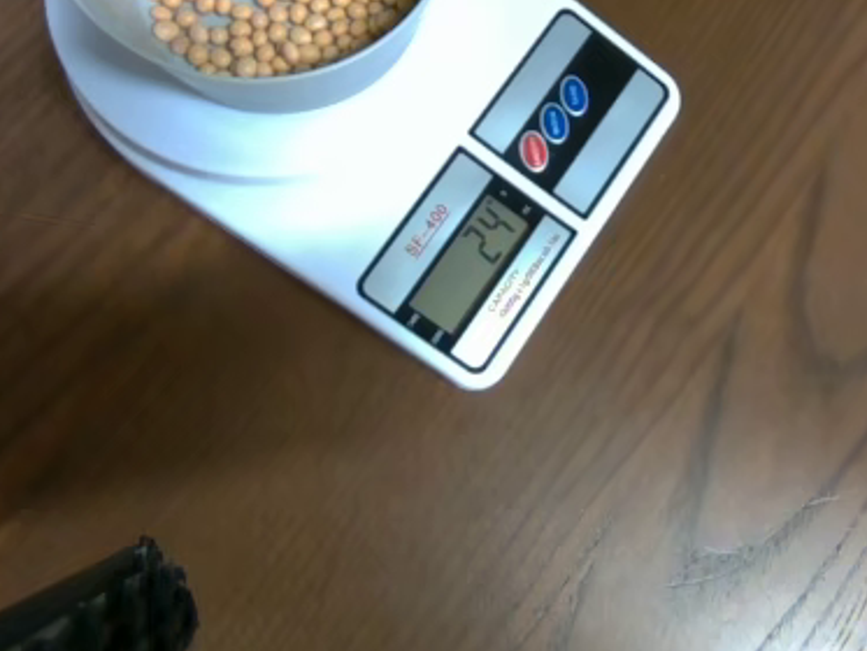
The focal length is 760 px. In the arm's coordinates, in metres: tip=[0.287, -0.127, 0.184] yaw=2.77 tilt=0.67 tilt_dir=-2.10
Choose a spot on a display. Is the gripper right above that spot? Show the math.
Display: pixel (461, 275)
Spot straight below the gripper: (479, 529)
Gap right in the picture ≈ -0.011 m
Gap up in the picture ≈ 0.091 m
Picture right, in the arm's axes = (cos(yaw), sin(yaw)) = (cos(2.77), sin(2.77)) = (-0.932, 0.363)
Picture up, in the arm's axes = (-sin(yaw), cos(yaw)) = (-0.363, -0.932)
Move = gap right * picture right + gap up * picture up = -0.011 * (-0.932, 0.363) + 0.091 * (-0.363, -0.932) = (-0.023, -0.089) m
New position = tip + move = (0.287, -0.127) + (-0.023, -0.089) = (0.264, -0.216) m
Distance to move = sqrt((-0.023)^2 + (-0.089)^2) = 0.092 m
Lined up (within 0.02 m)? 0.092 >= 0.02, so no
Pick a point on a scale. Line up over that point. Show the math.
Scale: pixel (426, 194)
Spot straight below the gripper: (479, 529)
Gap right in the picture ≈ -0.024 m
Gap up in the picture ≈ 0.120 m
Picture right, in the arm's axes = (cos(yaw), sin(yaw)) = (cos(2.77), sin(2.77)) = (-0.932, 0.363)
Picture up, in the arm's axes = (-sin(yaw), cos(yaw)) = (-0.363, -0.932)
Move = gap right * picture right + gap up * picture up = -0.024 * (-0.932, 0.363) + 0.120 * (-0.363, -0.932) = (-0.021, -0.121) m
New position = tip + move = (0.287, -0.127) + (-0.021, -0.121) = (0.266, -0.248) m
Distance to move = sqrt((-0.021)^2 + (-0.121)^2) = 0.123 m
Already lined up (within 0.02 m)? 0.123 >= 0.02, so no
